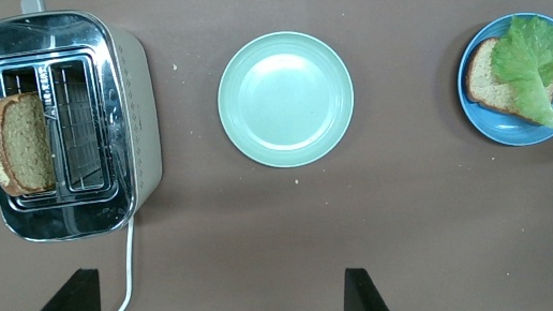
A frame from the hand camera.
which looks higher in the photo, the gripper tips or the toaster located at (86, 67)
The toaster located at (86, 67).
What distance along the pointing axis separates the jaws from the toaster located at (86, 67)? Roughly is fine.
~0.28 meters.
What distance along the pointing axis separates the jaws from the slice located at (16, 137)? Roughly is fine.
~0.26 meters.
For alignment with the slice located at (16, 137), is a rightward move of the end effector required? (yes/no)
No.
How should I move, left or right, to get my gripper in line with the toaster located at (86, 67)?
Left.
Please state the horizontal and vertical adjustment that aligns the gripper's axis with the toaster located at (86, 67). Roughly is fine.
Left 0.16 meters, up 0.09 meters.
